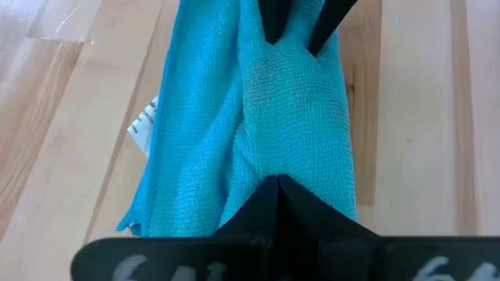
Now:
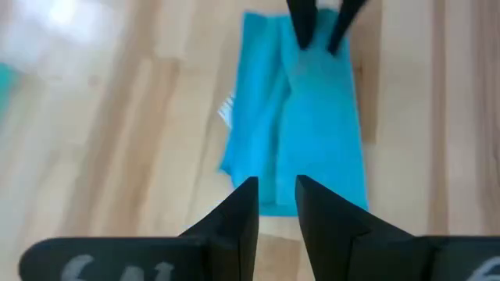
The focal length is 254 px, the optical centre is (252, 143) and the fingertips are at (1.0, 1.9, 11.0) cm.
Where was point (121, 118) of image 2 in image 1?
out of view
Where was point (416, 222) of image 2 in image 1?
out of view
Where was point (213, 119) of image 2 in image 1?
[123, 144]
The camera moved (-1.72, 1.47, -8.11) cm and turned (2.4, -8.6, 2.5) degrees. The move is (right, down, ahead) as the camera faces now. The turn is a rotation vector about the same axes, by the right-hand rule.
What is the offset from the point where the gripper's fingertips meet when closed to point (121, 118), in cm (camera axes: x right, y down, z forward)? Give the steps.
Same point in image 1: out of view, so can't triangulate
Depth ≈ 25.0 cm
Right of the camera = (x - centre x) × depth / focal length = (121 - 252) × 25.0 / 254 = -12.9 cm
Down from the camera = (y - centre y) × depth / focal length = (118 - 143) × 25.0 / 254 = -2.5 cm
From the fingertips = (right, down, depth) - fingertips = (-12.9, -2.5, 25.0) - (1.0, 1.9, 11.0) = (-13.9, -4.4, 14.0) cm
Would closing now pinch that exact spot? no
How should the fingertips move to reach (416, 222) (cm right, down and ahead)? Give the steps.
Same point in image 1: out of view, so can't triangulate
Depth ≈ 16.7 cm
Right of the camera ≈ 10.9 cm
Down from the camera ≈ 5.3 cm
From the fingertips = (right, down, depth) - fingertips = (10.9, 5.3, 16.7) - (1.0, 1.9, 11.0) = (9.9, 3.4, 5.7) cm
Would closing now pinch that exact spot? no
